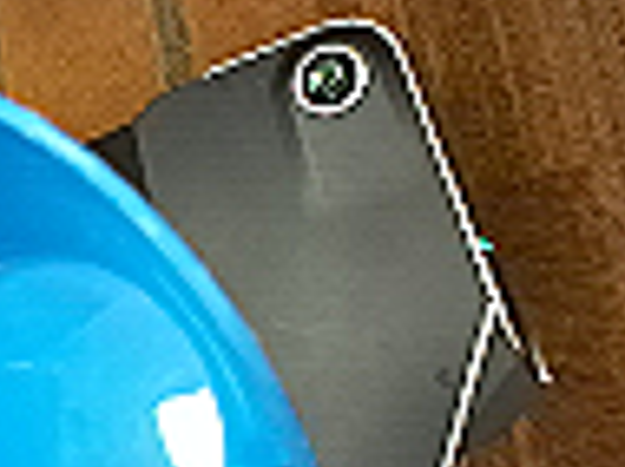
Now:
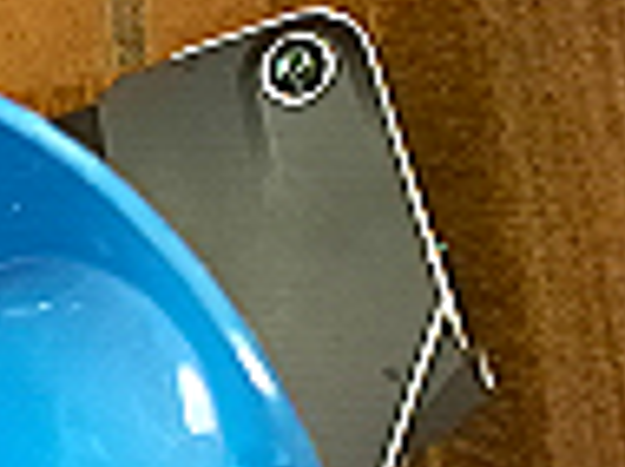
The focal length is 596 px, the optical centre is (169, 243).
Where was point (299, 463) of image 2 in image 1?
on the gripper
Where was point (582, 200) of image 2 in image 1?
out of view
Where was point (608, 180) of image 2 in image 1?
out of view
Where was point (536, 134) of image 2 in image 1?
out of view
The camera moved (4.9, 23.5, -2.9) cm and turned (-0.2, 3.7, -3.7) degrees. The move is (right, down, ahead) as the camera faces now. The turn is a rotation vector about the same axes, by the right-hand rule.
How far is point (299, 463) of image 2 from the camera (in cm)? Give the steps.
Match in image 1: it moves with the camera, so can't triangulate
Estimated depth ≈ 10.0 cm
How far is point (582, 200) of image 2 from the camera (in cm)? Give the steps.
Match in image 1: out of view, so can't triangulate
Estimated depth ≈ 60.6 cm
